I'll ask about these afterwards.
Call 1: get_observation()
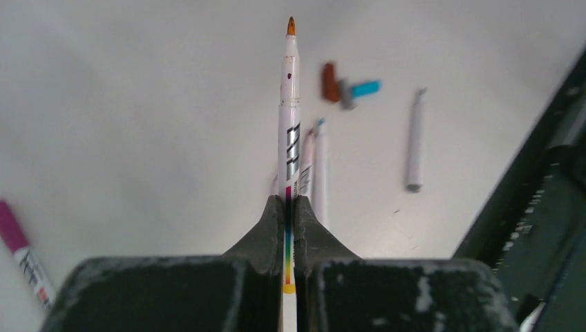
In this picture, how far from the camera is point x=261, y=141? Approx. 27.4 centimeters
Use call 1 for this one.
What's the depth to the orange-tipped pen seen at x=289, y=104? Approx. 13.2 centimeters
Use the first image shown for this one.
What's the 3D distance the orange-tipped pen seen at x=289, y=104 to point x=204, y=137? Approx. 15.5 centimeters
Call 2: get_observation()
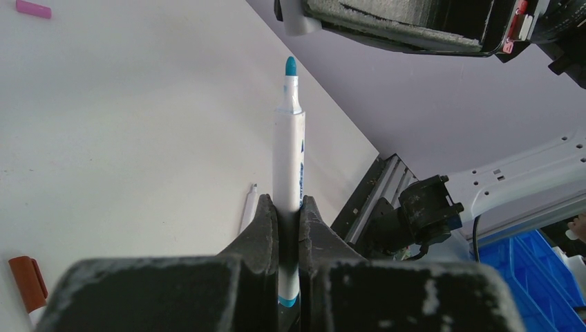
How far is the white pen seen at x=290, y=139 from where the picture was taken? Approx. 10.2 centimeters
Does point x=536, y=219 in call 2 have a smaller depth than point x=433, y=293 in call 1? No
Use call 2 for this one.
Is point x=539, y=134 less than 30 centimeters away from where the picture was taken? No
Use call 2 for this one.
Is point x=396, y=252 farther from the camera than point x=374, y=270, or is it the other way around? Point x=396, y=252
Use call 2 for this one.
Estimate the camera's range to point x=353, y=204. Approx. 54.5 centimeters
